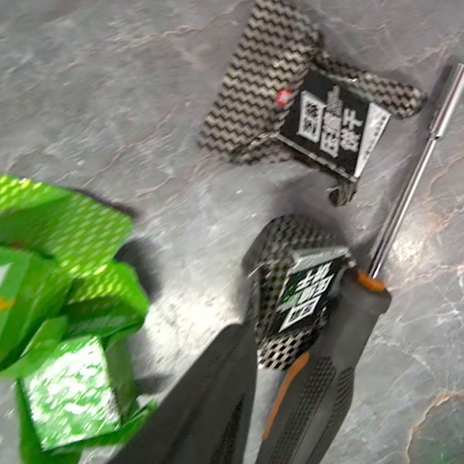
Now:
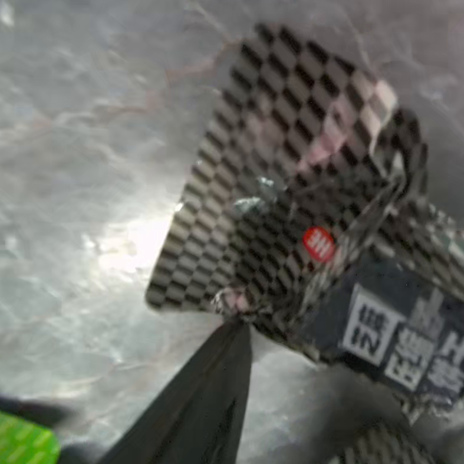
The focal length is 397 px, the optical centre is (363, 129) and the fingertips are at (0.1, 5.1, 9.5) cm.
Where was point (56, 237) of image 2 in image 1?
[151, 95]
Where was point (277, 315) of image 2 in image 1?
[261, 142]
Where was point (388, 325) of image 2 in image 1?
[319, 112]
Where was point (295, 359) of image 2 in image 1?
[268, 179]
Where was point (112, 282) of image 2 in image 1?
[176, 124]
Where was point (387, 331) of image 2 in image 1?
[319, 116]
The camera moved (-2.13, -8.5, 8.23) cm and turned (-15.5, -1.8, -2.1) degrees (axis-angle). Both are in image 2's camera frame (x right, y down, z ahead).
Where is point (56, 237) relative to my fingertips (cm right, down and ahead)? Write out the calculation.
Match in image 1: (151, 95)
Lens distortion: small
Corrected for the turn = (151, 95) rotated by (15.5, 1.8, 2.1) degrees = (157, -25)
Shift in y = -25 - 237 = -262 px
Pixels from centre = -25 - 129 = -154 px
Depth = (focal length × move down - pixels from centre × move ahead) / shift = (397 × (-8.5) - (-154) × 8.23) / (-262) = (-3374.5 - (-1267.42)) / (-262) = -2107.08 / (-262) = 8.0 cm
Right of the camera = (x - centre x) × depth / focal length = (56 - 363) × 8.0 / 397 = -6.2 cm
Down from the camera = (y - centre y) × depth / focal length = (237 - 129) × 8.0 / 397 = 2.2 cm
From the fingertips = (right, down, depth) - fingertips = (-6.2, 2.2, 8.0) - (0.1, 5.1, 9.5) = (-6.3, -2.9, -1.5) cm
Between the fingers? no
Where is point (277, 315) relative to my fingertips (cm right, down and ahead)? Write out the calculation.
Match in image 1: (261, 142)
Lens distortion: small
Corrected for the turn = (261, 142) rotated by (15.5, 1.8, 2.1) degrees = (273, 29)
Shift in y = 29 - 315 = -286 px
Pixels from centre = 29 - 129 = -100 px
Depth = (focal length × move down - pixels from centre × move ahead) / shift = (397 × (-8.5) - (-100) × 8.23) / (-286) = (-3374.5 - (-823)) / (-286) = -2551.5 / (-286) = 8.9 cm
Right of the camera ≈ -1.9 cm
Down from the camera ≈ 3.9 cm
From the fingertips = (right, down, depth) - fingertips = (-1.9, 3.9, 8.9) - (0.1, 5.1, 9.5) = (-2.0, -1.2, -0.6) cm
Between the fingers? maybe
